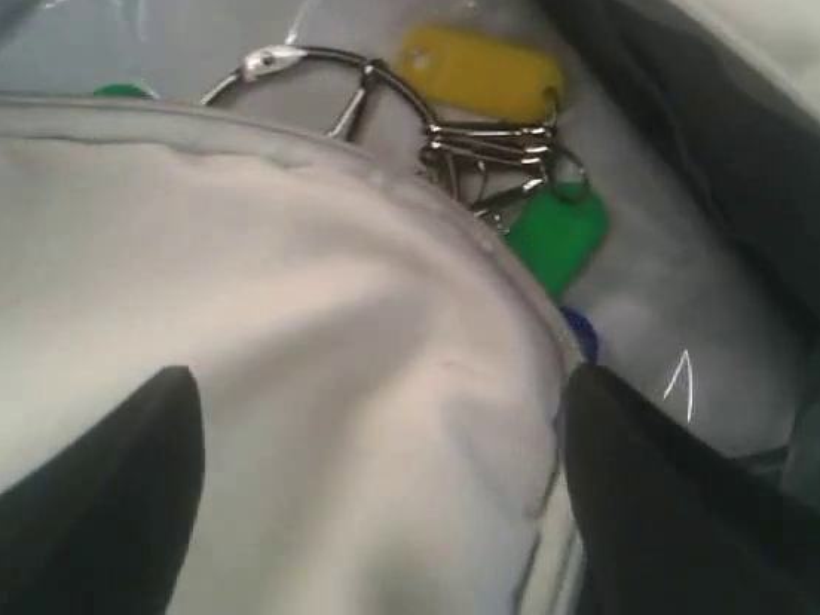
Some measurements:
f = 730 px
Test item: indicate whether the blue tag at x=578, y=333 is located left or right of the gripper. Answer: right
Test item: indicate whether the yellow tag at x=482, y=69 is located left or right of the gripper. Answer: right
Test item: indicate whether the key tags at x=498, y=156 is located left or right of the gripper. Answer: right
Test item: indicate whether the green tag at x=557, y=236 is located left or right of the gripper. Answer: right
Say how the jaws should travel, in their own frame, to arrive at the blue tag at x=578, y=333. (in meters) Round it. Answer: right by 0.05 metres, then down by 0.02 metres, then forward by 0.07 metres
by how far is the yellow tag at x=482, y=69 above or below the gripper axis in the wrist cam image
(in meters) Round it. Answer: up by 0.04 metres
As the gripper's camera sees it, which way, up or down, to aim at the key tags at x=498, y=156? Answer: up
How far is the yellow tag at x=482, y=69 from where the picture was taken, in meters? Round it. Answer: around 0.20 metres
